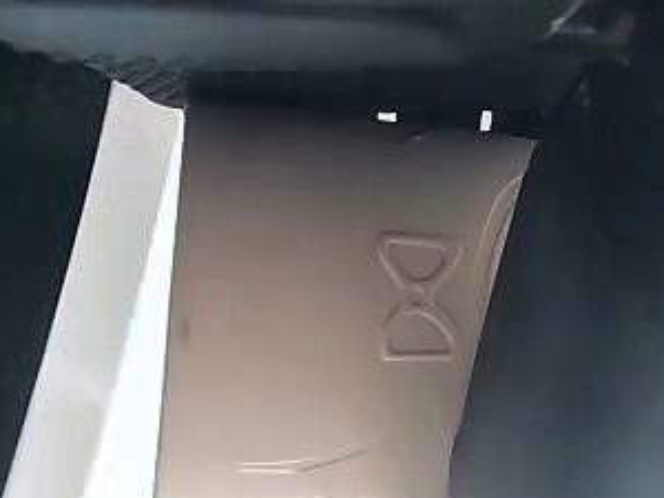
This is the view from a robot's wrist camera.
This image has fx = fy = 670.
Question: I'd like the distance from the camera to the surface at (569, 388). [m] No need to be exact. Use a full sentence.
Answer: The camera's distance to the surface at (569, 388) comes out to 0.07 m.

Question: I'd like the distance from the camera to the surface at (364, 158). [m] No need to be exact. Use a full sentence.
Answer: The camera's distance to the surface at (364, 158) comes out to 0.09 m.

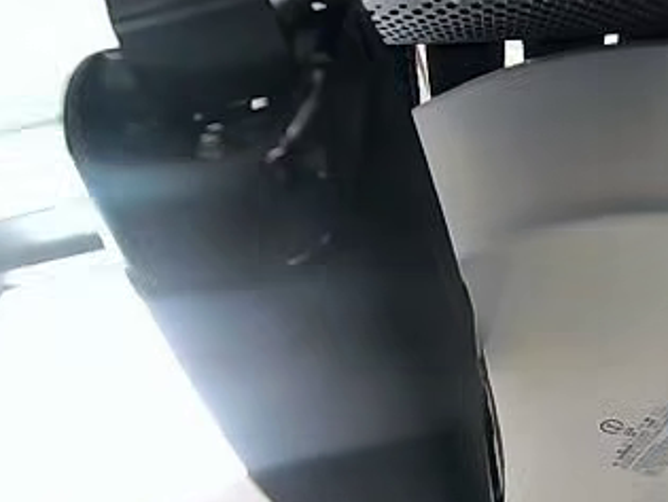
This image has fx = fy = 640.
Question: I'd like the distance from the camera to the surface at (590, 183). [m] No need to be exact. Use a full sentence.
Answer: The camera's distance to the surface at (590, 183) comes out to 0.10 m.

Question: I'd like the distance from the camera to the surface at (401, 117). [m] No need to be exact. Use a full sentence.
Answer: The camera's distance to the surface at (401, 117) comes out to 0.06 m.

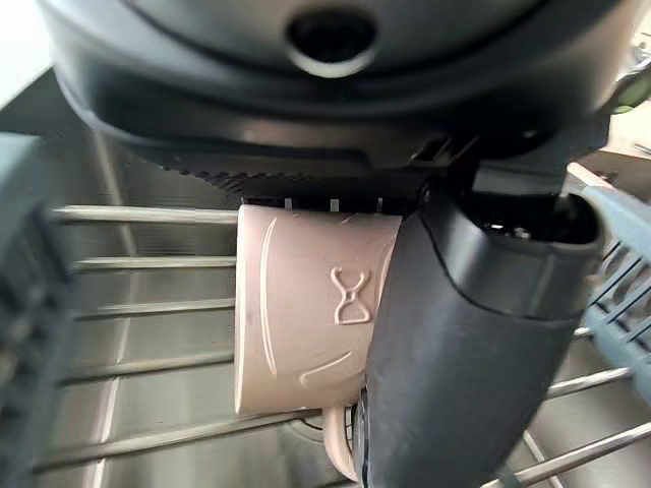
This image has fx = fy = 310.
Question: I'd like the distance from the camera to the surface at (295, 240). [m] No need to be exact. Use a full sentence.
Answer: The camera's distance to the surface at (295, 240) comes out to 0.09 m.

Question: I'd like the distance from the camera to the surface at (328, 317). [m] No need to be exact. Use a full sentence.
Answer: The camera's distance to the surface at (328, 317) comes out to 0.09 m.

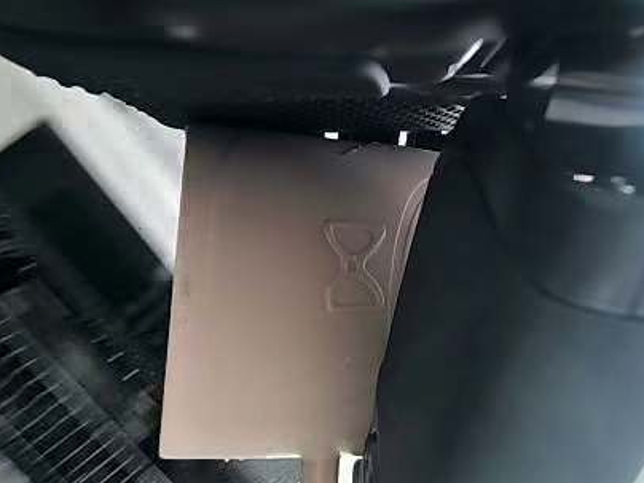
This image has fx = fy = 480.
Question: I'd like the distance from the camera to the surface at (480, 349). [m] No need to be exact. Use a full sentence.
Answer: The camera's distance to the surface at (480, 349) comes out to 0.07 m.

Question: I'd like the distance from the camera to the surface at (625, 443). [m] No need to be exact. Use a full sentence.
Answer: The camera's distance to the surface at (625, 443) comes out to 0.06 m.

